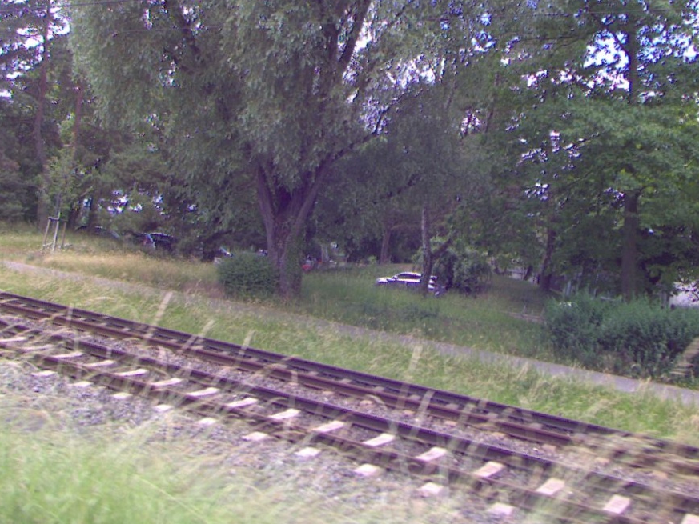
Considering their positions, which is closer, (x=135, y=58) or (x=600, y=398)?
(x=600, y=398)

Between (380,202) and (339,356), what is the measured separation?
9.84 meters

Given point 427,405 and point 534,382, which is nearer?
point 427,405

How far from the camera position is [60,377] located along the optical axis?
31.5 feet

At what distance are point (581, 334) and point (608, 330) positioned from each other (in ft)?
2.51

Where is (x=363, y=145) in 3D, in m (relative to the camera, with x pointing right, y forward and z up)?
(0.46, 26.13, 3.72)

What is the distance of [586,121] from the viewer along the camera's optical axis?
23.3 meters

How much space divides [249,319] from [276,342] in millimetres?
1394

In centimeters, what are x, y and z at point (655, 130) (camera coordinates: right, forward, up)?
(805, 2067, 332)

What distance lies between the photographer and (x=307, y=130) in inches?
884

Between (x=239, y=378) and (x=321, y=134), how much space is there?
11.2m

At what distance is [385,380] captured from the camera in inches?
506

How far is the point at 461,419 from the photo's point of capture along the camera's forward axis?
10458mm

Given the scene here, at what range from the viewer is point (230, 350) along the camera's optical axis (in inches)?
572

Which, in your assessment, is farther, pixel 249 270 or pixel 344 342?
pixel 249 270

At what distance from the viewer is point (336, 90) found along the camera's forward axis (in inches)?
810

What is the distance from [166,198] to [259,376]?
25423mm

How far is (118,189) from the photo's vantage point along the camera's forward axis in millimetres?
38536

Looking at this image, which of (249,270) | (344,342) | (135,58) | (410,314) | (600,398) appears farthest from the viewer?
(410,314)

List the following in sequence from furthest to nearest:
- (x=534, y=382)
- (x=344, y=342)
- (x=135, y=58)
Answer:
(x=135, y=58) > (x=344, y=342) > (x=534, y=382)

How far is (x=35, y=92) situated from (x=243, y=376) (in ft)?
139

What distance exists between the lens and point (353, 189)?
24.9 meters

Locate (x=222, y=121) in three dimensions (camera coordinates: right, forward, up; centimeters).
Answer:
(-401, 2509, 429)
